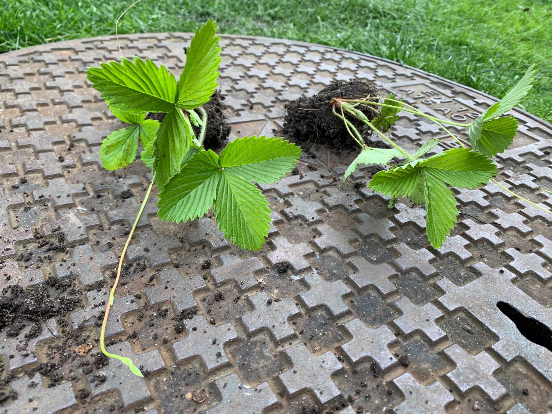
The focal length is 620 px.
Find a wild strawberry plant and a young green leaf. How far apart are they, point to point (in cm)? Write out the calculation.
Wild strawberry plant: pixel (186, 149), depth ≈ 36.3 cm
Young green leaf: pixel (230, 187), depth ≈ 37.0 cm
Gap in the image plane ≈ 3.4 cm
Depth gap = 37.0 − 36.3 = 0.7 cm
Total distance = √(gap in the image plane² + depth gap²) = √(3.4² + 0.7²) = 3.5 cm
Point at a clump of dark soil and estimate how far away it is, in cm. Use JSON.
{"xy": [323, 117], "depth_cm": 49.8}
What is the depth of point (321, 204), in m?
0.443
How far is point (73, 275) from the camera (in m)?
0.371
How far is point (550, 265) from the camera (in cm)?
40.7
